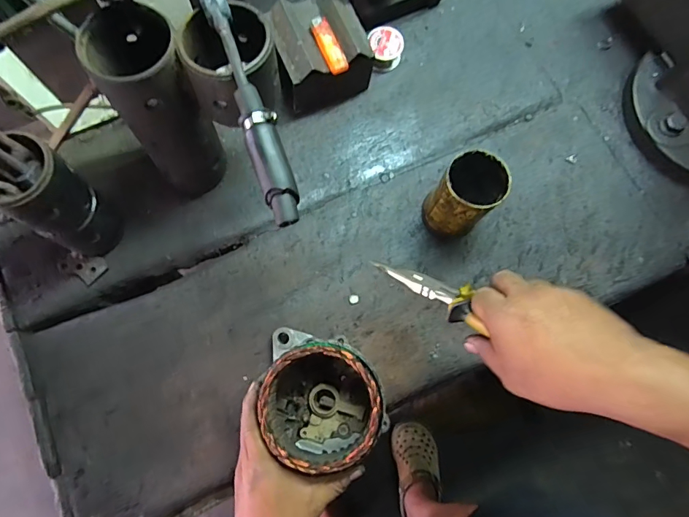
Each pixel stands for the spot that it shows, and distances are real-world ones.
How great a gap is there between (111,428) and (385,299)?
38.2 cm

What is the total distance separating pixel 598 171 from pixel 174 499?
715 millimetres

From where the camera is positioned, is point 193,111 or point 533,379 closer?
point 533,379

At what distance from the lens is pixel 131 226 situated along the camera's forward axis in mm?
574

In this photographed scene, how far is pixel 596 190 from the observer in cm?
62.2

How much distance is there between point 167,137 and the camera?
0.469 meters

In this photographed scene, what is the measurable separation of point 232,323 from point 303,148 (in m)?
0.269

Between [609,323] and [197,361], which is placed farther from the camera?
[197,361]

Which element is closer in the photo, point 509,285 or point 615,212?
point 509,285

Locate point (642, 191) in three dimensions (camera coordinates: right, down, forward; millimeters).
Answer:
(426, -95, 629)

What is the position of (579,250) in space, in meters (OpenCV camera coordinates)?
(0.321, -0.011, 0.600)

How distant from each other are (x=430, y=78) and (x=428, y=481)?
41.03 inches

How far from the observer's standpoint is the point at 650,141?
0.629m

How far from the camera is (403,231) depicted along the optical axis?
1.971ft

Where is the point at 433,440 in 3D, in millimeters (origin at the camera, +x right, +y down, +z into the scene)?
(265, 545, 1286)

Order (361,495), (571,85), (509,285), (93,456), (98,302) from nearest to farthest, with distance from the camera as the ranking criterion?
1. (509,285)
2. (93,456)
3. (98,302)
4. (571,85)
5. (361,495)

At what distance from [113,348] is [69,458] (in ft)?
0.443

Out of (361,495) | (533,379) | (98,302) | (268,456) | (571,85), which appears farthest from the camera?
(361,495)

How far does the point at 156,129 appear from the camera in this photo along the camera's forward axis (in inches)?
17.83

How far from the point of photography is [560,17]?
27.97 inches

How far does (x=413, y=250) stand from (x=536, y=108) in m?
0.295

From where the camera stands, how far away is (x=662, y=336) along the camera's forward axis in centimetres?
90.1

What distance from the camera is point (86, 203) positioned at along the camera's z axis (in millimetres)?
485
